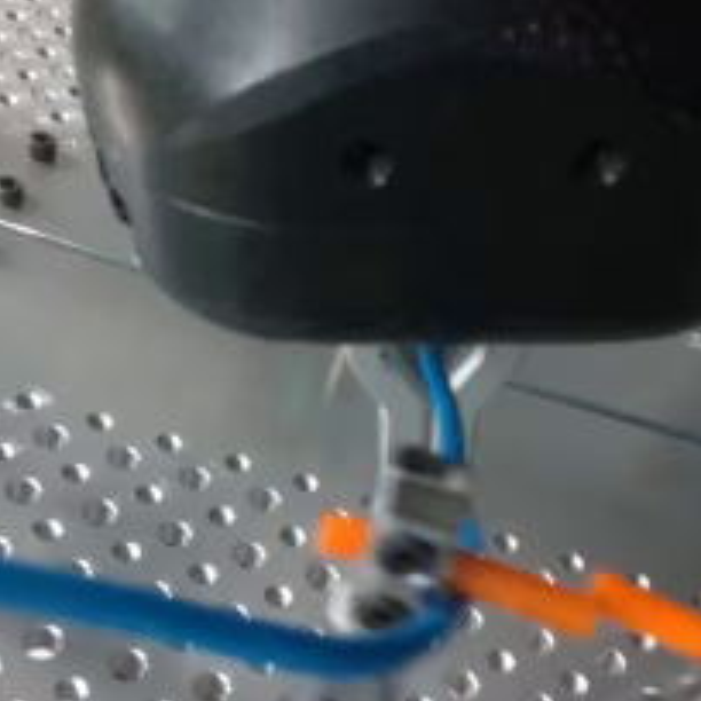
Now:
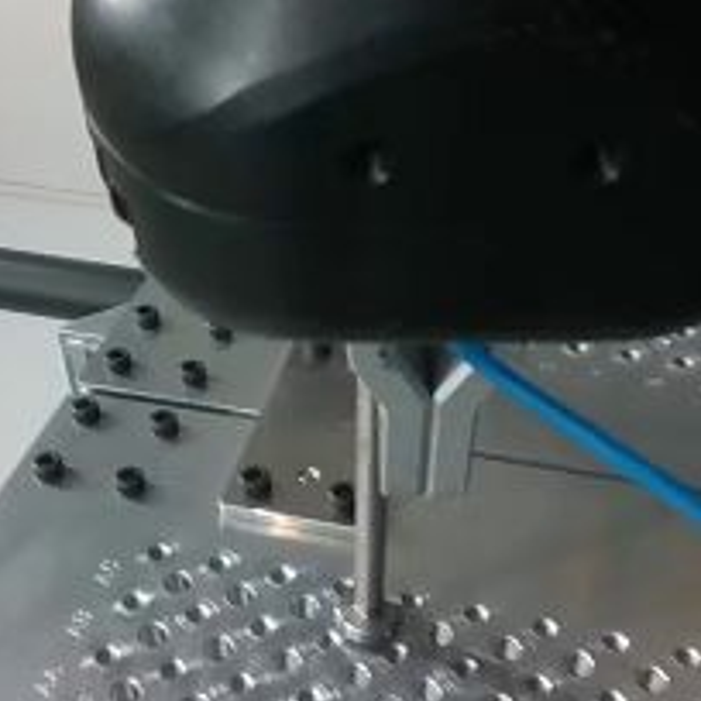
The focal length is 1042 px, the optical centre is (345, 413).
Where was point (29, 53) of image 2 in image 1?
out of view
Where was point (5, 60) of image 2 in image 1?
out of view
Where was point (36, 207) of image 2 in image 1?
out of view
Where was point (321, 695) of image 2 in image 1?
out of view
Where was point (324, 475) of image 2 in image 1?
out of view
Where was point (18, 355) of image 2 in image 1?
out of view
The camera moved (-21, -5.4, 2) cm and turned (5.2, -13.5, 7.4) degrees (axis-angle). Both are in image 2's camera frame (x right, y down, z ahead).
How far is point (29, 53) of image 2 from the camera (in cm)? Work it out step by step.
In image 1: out of view, so can't triangulate
Depth by eye ≈ 166.0 cm
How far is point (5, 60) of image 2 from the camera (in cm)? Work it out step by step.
In image 1: out of view, so can't triangulate
Depth by eye ≈ 168.0 cm
